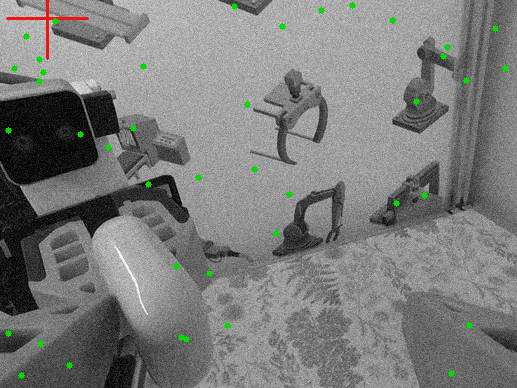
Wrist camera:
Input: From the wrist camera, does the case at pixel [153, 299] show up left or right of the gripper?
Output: Left.
